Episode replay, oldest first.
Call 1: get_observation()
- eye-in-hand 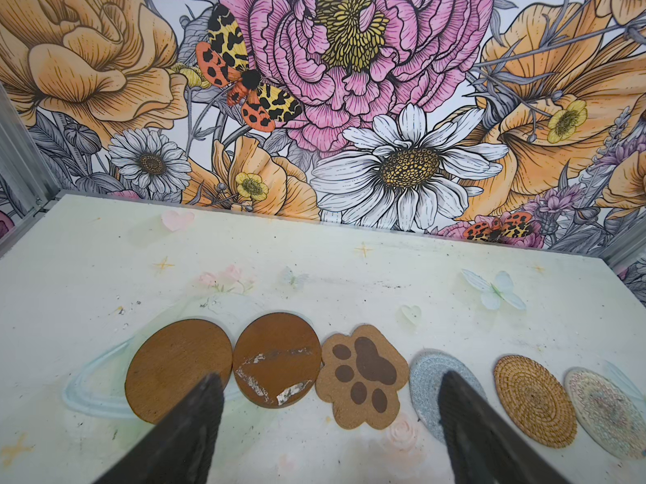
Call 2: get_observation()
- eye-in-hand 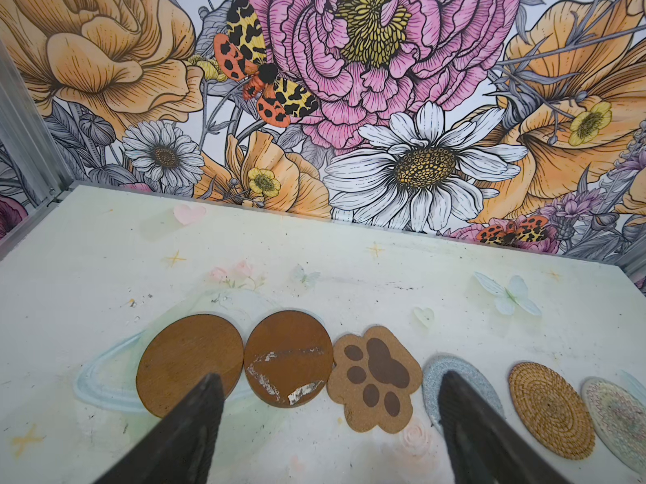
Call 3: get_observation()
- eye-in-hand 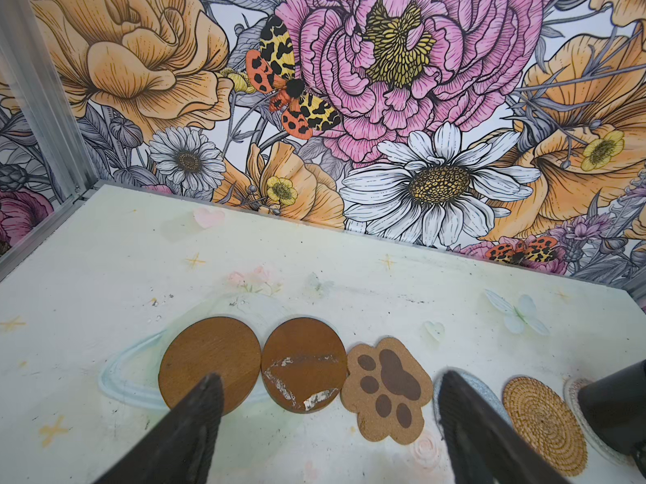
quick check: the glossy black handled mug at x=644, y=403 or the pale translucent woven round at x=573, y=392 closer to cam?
The glossy black handled mug
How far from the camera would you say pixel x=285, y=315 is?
Approximately 40 cm
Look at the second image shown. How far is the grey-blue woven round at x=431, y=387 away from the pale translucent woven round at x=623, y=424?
Approximately 27 cm
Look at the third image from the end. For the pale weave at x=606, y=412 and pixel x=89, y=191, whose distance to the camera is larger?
Pixel x=89, y=191
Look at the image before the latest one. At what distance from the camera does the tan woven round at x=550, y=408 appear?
Approximately 36 cm
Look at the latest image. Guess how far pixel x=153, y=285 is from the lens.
Approximately 39 cm
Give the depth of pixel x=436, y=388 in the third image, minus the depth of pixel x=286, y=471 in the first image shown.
8 cm
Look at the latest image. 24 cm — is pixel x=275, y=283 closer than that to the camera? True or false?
False
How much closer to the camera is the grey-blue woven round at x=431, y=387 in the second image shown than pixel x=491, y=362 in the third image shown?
7 cm
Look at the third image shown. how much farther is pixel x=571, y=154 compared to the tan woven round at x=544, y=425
Approximately 7 cm
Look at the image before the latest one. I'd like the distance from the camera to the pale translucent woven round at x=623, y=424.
Approximately 36 cm
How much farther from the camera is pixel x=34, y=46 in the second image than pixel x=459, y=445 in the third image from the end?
28 cm
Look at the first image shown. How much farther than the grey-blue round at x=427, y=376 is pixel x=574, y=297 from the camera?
Approximately 15 cm
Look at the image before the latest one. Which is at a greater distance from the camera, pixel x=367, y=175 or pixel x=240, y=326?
Pixel x=367, y=175
